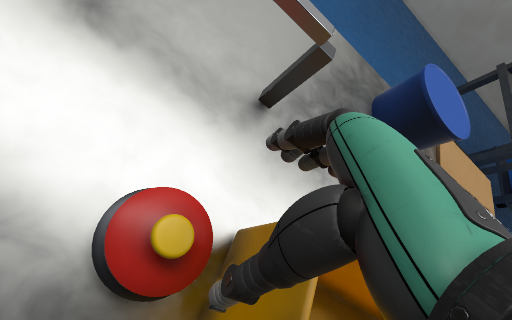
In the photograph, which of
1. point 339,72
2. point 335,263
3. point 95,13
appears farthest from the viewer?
point 339,72

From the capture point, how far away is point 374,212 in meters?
0.08

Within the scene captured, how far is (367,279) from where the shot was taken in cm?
8.1

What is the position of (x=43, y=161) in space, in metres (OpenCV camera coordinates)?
(-0.194, 0.001, 0.251)

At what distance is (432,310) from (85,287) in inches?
10.67

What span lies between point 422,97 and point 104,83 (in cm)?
51.8

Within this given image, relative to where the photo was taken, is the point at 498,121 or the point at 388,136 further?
the point at 498,121

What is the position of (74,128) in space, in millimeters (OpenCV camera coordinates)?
(-181, -31, 273)

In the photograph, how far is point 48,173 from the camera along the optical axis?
250 mm

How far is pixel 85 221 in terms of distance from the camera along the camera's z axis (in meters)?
0.26

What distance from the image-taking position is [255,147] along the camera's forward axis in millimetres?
392

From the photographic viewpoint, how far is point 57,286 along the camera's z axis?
0.23m

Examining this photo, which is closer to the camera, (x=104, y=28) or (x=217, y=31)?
(x=104, y=28)

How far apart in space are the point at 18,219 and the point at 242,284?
214mm

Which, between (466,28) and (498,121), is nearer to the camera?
(466,28)

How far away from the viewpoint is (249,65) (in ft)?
1.43

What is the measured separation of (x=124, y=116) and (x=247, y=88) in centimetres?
18.6

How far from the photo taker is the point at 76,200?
0.839 feet

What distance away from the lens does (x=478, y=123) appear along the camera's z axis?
12.498 ft

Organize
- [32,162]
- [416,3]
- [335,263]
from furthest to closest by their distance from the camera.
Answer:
[416,3]
[32,162]
[335,263]

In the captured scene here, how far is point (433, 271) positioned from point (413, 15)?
462.3 centimetres

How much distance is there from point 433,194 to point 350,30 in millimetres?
2876

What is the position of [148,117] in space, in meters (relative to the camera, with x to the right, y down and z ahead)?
(-0.125, -0.049, 0.319)
